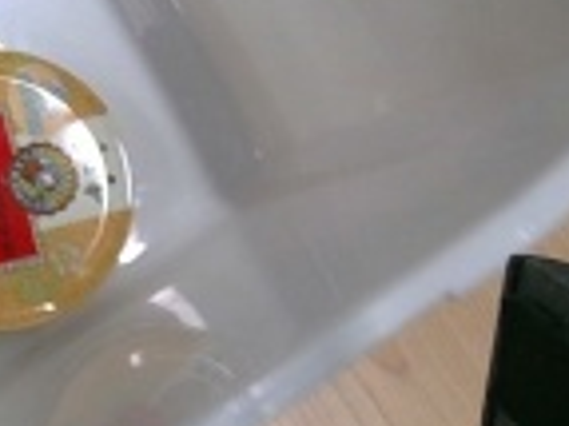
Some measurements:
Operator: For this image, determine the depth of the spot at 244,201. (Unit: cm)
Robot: 25.0
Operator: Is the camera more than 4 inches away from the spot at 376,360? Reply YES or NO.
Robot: YES
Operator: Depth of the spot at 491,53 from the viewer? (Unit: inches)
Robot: 7.3
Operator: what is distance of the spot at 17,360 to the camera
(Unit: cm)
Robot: 22.5
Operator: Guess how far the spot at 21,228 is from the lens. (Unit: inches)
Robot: 8.2
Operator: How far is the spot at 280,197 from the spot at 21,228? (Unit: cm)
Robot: 7.2
